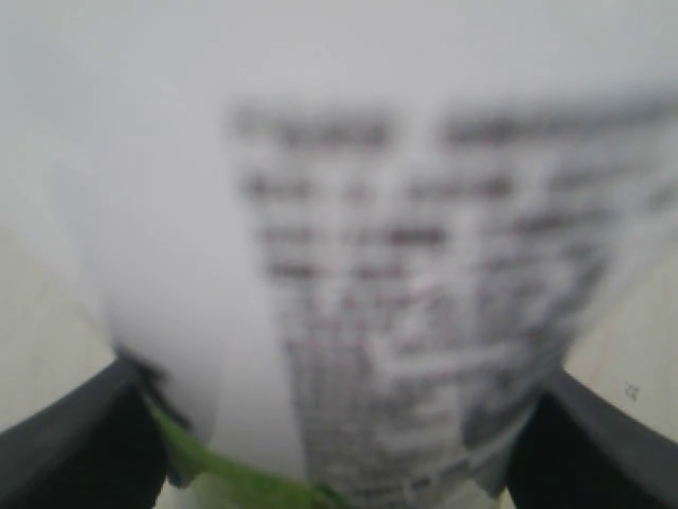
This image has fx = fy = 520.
Seen from the camera, the point at (636,362) lies at a depth of 14.9 cm.
Looking at the point at (637,386) and the point at (47,309), what sits nearer the lens is the point at (637,386).
The distance from the camera to the point at (642,312) is 16.0 cm.
The point at (657,393) sits 14.3 cm from the camera.
Along the camera's viewing axis, the point at (34,253) is 18.6 cm out.
The actual distance between the point at (34,253) and the point at (47,309) is close to 2.7 cm.
